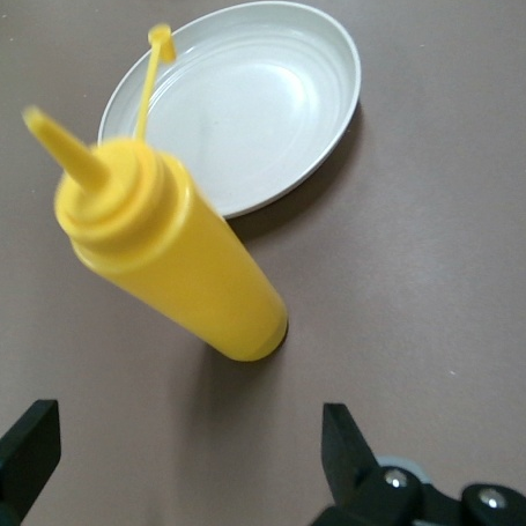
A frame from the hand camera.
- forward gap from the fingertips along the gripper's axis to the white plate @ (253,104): 0.190 m
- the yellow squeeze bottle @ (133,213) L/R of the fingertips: Left
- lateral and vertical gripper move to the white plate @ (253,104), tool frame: Right 0.034 m, up 0.148 m
